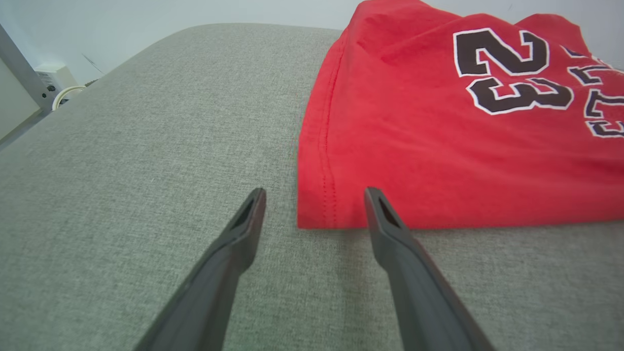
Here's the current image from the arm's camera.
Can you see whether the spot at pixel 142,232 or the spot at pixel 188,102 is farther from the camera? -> the spot at pixel 188,102
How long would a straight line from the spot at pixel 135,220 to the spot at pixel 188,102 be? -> roughly 11.0 centimetres
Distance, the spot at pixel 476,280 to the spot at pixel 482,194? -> roughly 4.7 centimetres
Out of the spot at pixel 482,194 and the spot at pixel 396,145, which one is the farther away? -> the spot at pixel 396,145
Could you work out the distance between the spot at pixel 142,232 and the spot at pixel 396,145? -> roughly 15.6 centimetres
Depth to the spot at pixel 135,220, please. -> roughly 13.3 centimetres
